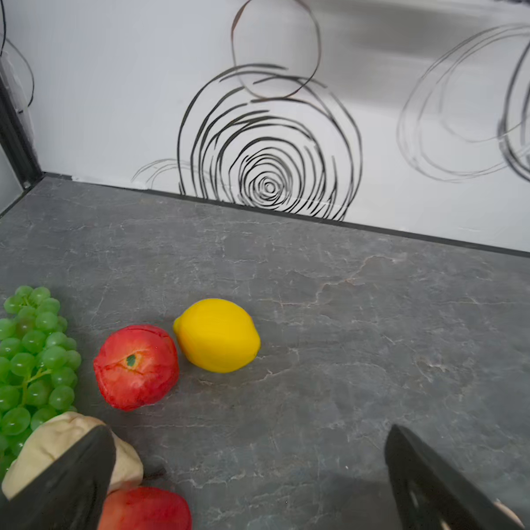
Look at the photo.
If this photo were printed on thin paper and held up to a light, would the beige pear @ (50, 442) look to the right or left of the lemon @ (217, 335) when seen from the back? Right
Reading the picture like a line of English text, which of the lemon @ (217, 335) or the beige pear @ (50, 442) would you reach last? The lemon
